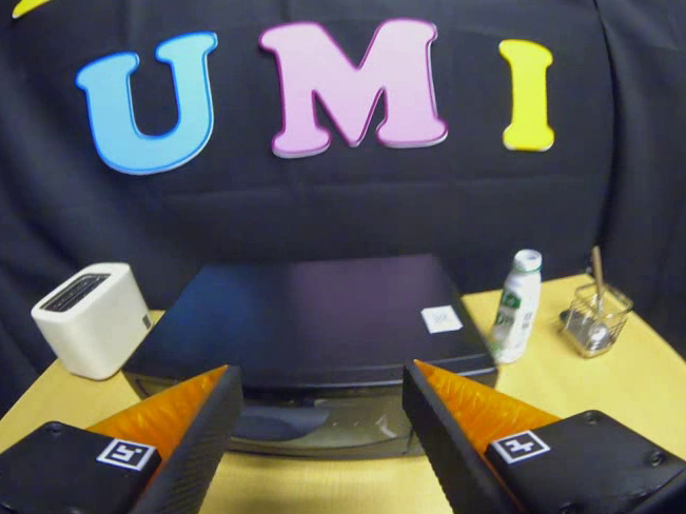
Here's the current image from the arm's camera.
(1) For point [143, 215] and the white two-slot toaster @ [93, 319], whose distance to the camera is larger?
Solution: point [143, 215]
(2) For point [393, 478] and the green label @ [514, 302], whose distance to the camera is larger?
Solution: green label @ [514, 302]
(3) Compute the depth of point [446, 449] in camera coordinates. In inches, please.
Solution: 3.6
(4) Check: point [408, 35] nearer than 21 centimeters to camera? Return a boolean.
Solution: false
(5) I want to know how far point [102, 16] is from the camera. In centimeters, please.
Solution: 30.0
